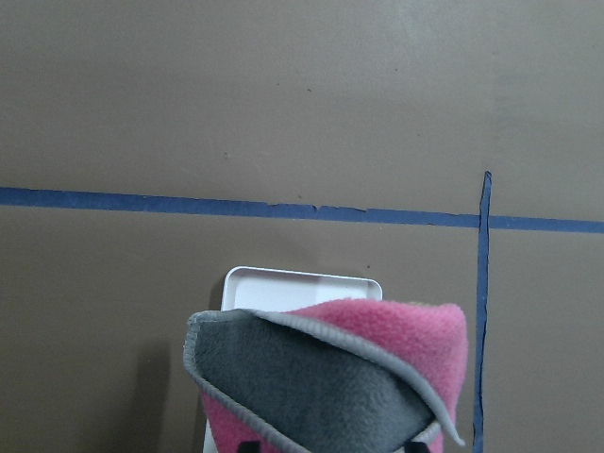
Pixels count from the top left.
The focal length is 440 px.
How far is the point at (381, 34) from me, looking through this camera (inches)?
12.2
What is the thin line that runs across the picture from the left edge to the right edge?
Blue tape
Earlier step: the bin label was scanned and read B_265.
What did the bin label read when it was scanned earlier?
The bin label read B_265.
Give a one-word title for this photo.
Fabric
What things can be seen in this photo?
There is a grey cloth, a pink cloth, a white tray and strips of blue tape on a brownish surface.
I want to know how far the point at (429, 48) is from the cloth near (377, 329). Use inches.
9.6
